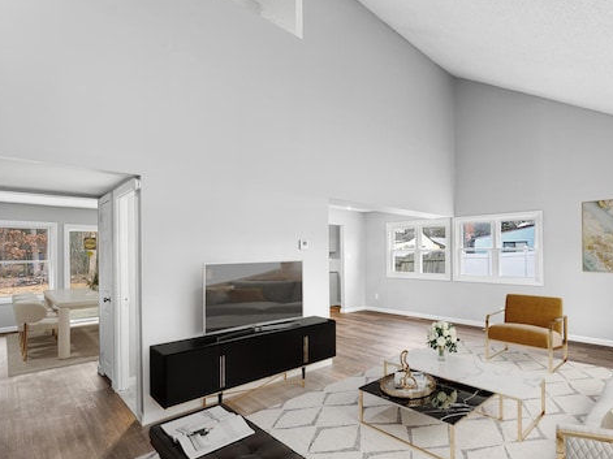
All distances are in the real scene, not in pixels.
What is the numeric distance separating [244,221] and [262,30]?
2.18 m

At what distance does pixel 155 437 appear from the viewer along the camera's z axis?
218 centimetres

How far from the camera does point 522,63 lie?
433 centimetres

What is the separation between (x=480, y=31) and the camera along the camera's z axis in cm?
412

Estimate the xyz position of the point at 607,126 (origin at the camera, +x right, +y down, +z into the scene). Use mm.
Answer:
(4337, -1483, 4935)

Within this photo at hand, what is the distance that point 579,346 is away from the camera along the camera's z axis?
4.92m

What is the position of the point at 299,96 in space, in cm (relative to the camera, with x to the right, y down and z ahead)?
(-5, -161, 463)

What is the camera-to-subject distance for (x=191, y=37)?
3.81m

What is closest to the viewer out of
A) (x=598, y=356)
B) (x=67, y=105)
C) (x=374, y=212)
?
(x=67, y=105)

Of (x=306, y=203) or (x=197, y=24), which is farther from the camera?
(x=306, y=203)

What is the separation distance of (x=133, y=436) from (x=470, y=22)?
17.2ft

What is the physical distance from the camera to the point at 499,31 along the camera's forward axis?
3.84 metres

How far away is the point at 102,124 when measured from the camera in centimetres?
327

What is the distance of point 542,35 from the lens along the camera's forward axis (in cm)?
335

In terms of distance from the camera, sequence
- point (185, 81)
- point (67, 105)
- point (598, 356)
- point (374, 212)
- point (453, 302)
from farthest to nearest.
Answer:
point (374, 212), point (453, 302), point (598, 356), point (185, 81), point (67, 105)

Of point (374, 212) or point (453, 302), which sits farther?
point (374, 212)

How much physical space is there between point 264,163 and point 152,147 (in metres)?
1.17

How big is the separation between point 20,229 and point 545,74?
29.3ft

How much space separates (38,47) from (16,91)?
387mm

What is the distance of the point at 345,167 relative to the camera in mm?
5030

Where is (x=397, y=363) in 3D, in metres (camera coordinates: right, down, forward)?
(0.92, 1.35, 3.54)

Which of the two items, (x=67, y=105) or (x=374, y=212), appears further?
(x=374, y=212)

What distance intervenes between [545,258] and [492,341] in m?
1.88
